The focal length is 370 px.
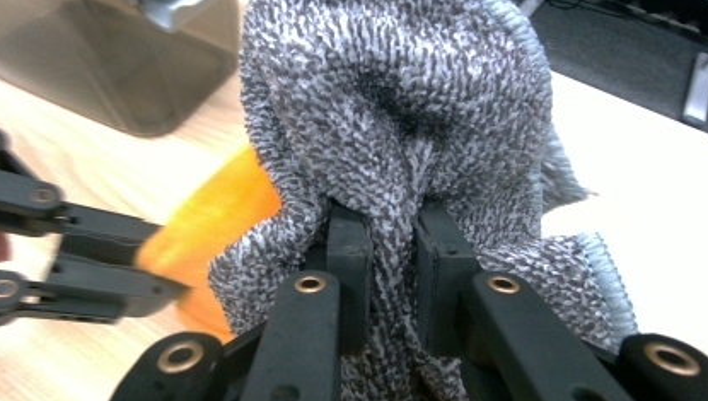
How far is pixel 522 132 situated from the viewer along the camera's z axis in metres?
0.088

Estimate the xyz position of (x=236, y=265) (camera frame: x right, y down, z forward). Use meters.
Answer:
(-0.027, 0.015, 0.085)

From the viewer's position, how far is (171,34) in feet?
0.768

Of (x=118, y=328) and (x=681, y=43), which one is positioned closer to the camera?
(x=118, y=328)

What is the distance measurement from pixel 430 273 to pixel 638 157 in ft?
1.140

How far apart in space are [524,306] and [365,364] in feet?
0.132

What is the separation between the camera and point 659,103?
1411 mm

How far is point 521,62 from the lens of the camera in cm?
8.3

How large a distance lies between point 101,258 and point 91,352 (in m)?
0.113

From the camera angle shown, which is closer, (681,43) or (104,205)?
(104,205)

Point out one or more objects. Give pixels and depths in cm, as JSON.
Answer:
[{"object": "grey knit", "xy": [393, 108], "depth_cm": 8.5}, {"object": "orange plush", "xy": [214, 220], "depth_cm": 11.2}]

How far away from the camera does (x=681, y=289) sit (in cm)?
25.7

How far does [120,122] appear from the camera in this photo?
10.45 inches

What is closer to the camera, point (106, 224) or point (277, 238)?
point (277, 238)

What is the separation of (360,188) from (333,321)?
34 millimetres

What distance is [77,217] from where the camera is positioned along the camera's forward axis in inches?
4.64

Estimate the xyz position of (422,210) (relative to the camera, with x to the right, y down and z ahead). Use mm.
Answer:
(17, 3, 92)

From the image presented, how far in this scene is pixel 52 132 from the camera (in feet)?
0.899
